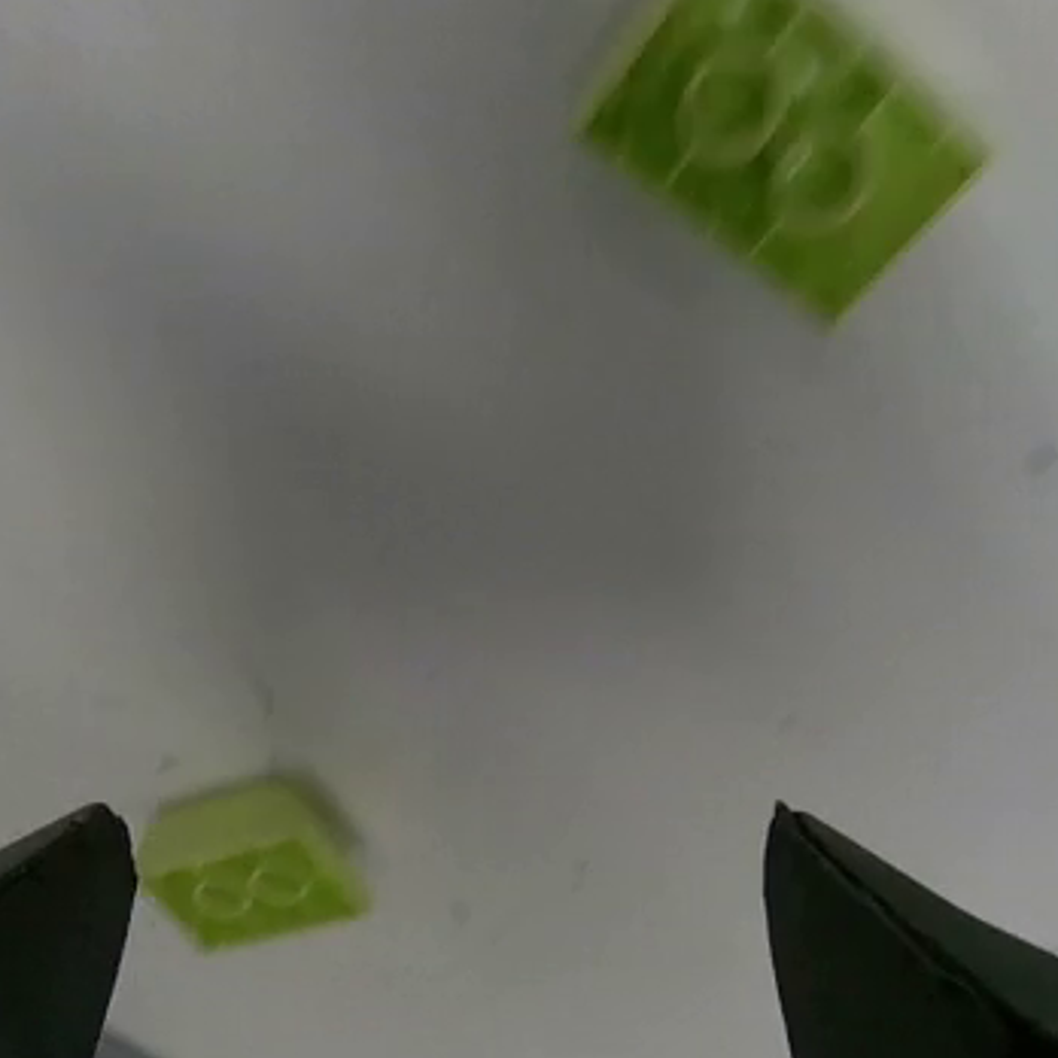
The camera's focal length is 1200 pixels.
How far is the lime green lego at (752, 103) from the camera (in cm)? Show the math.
Actual size ≈ 4.6 cm
Opposite edges: (651, 28), (922, 230)
Size in the image = sqrt((922 - 651)^2 + (230 - 28)^2) = 338 px
Depth = focal length * actual size / size in the image = 1200 * 4.6 / 338 = 16.3 cm
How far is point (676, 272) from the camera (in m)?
0.195
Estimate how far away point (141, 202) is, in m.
0.194
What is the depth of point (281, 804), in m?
0.277
